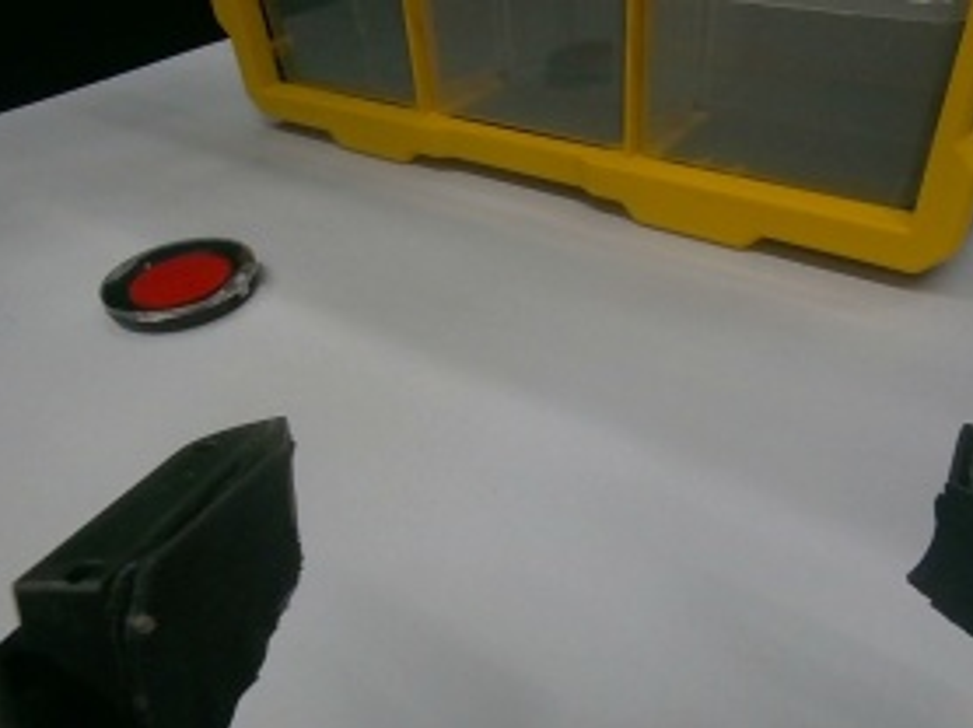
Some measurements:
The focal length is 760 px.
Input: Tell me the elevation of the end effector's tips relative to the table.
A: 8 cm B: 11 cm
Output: A
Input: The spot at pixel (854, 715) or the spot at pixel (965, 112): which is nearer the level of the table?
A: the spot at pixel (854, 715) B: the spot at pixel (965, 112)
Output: A
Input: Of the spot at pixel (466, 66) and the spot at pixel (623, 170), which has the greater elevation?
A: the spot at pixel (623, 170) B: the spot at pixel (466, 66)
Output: B
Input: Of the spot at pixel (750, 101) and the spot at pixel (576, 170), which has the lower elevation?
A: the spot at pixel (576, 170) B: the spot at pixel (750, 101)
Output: A
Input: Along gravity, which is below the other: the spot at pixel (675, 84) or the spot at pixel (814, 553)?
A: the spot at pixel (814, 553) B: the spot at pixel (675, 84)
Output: A
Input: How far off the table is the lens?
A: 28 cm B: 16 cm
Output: B
